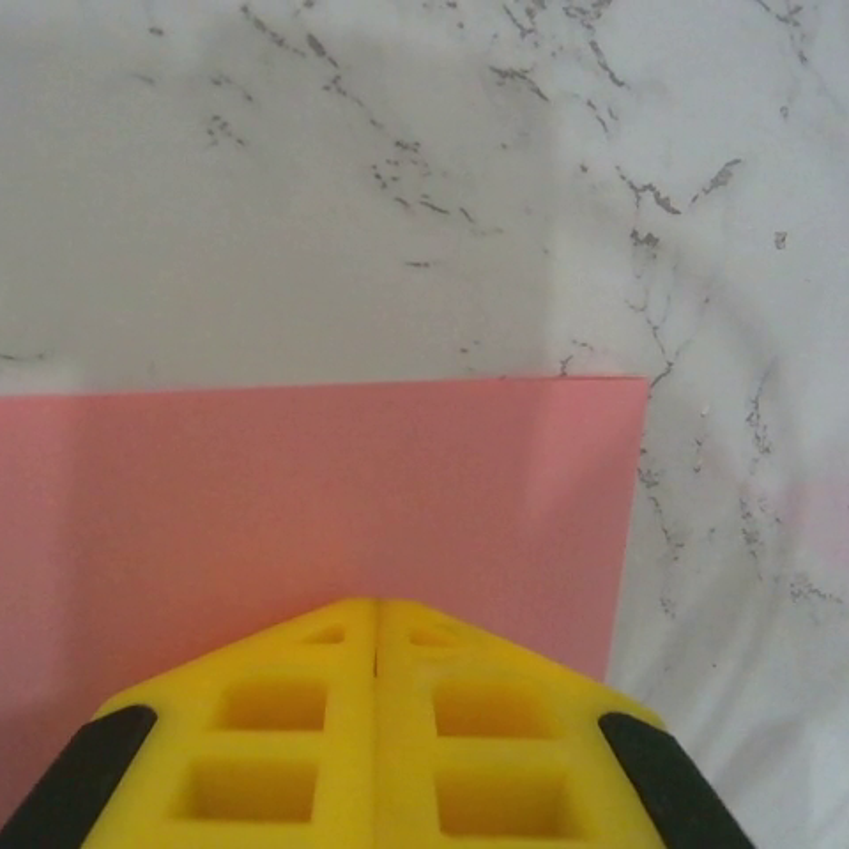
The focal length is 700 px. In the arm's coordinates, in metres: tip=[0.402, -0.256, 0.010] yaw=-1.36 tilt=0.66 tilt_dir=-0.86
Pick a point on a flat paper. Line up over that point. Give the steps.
Flat paper: pixel (266, 513)
Where the gripper would land: (376, 637)
Error right in the picture ~ -0.017 m
Error up in the picture ~ 0.022 m
Picture right, in the arm's axes = (cos(yaw), sin(yaw)) = (cos(-1.36), sin(-1.36)) = (0.209, -0.978)
Picture up, in the arm's axes = (-sin(yaw), cos(yaw)) = (0.978, 0.209)
Move = error right * picture right + error up * picture up = -0.017 * (0.209, -0.978) + 0.022 * (0.978, 0.209) = (0.018, 0.021) m
New position = tip + move = (0.402, -0.256) + (0.018, 0.021) = (0.420, -0.235) m
Distance to move = sqrt(0.018**2 + 0.021**2) = 0.028 m
Lined up to begin with (within 0.02 m)? 0.028 >= 0.02, so no
